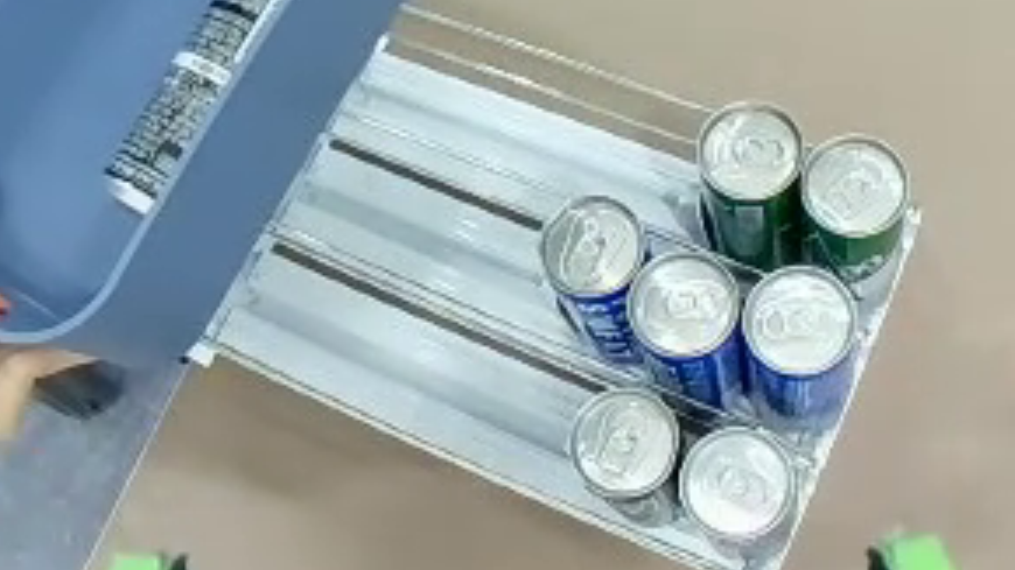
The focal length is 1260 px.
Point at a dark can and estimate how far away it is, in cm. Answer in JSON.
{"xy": [593, 239], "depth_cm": 59.3}
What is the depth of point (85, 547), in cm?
166.4
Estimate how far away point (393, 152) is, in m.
0.785
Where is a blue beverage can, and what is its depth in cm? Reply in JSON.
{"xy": [687, 291], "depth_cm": 57.2}
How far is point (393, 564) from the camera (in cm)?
68.8
